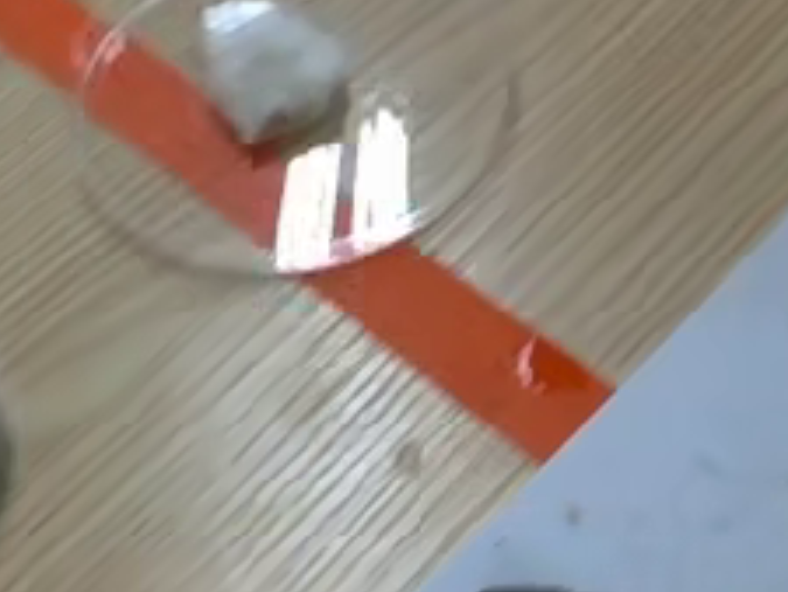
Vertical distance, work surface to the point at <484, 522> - 0 cm.
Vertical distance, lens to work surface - 21 cm.
